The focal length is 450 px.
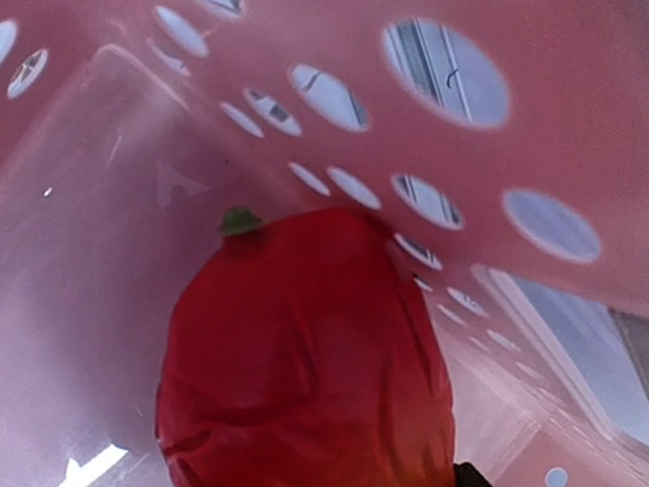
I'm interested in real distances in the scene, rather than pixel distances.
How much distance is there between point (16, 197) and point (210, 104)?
0.04 meters

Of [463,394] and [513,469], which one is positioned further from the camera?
[513,469]

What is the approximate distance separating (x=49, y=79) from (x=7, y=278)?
0.126ft

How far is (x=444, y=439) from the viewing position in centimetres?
7.3

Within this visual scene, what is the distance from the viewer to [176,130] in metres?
0.08

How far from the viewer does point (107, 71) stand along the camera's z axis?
0.230 ft

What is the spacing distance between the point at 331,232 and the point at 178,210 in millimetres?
33

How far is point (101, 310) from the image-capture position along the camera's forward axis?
0.08 m

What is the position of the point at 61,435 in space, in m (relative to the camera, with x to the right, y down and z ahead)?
(-0.060, 0.043, 0.083)

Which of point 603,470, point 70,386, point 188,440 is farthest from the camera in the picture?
point 603,470

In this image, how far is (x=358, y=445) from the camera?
0.204ft

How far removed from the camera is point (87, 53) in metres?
0.07

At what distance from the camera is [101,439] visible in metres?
0.09

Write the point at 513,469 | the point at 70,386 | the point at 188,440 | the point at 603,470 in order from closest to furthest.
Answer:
the point at 188,440 < the point at 70,386 < the point at 603,470 < the point at 513,469

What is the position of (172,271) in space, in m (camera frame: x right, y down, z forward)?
(-0.030, 0.005, 0.085)

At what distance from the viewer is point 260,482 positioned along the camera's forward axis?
2.31 inches

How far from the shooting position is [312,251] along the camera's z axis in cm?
6.7

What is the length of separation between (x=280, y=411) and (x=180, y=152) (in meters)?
0.05

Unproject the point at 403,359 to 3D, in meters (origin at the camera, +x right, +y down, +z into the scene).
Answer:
(0.012, 0.018, 0.068)

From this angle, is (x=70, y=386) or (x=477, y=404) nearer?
(x=70, y=386)

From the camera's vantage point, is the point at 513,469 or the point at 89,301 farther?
the point at 513,469
